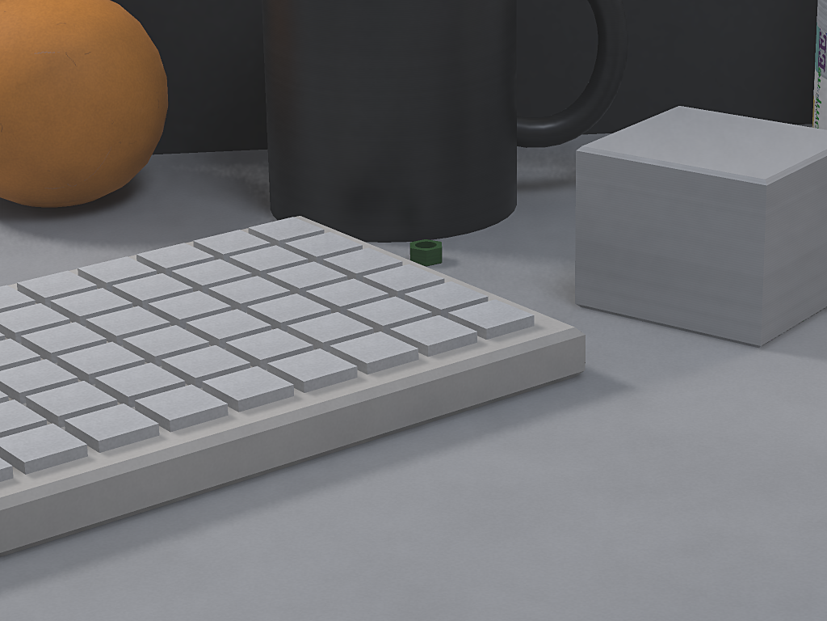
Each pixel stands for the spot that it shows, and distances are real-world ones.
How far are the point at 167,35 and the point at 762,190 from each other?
0.27m

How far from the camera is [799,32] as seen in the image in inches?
32.06

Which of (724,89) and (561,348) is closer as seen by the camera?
(561,348)

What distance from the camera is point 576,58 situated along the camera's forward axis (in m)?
0.81

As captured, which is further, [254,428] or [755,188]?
[755,188]

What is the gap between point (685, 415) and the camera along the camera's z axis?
57.1 centimetres

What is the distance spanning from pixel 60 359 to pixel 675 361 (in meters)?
0.16

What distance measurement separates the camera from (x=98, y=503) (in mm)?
512

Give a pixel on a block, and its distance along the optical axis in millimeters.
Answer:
(704, 224), 612 millimeters

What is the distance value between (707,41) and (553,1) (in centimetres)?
5.8

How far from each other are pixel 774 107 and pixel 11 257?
28.9 cm

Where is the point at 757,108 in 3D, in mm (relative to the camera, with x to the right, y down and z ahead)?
(124, -73, 822)

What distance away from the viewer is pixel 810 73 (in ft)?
2.69

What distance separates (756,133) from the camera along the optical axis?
0.64m

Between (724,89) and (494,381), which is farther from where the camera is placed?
(724,89)

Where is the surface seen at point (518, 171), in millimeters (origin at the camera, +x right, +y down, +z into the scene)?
(36, -48, 777)

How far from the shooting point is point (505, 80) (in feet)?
2.33

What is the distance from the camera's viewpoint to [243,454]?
0.53m
